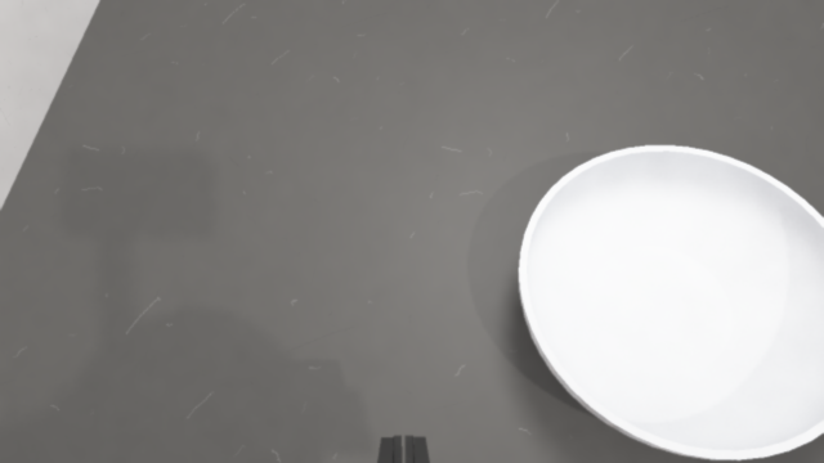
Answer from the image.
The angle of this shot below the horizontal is 62 deg.
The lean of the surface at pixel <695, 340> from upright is 90 deg.
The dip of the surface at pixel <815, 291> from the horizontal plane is 51 deg.
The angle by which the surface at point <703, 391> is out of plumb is 70 deg.
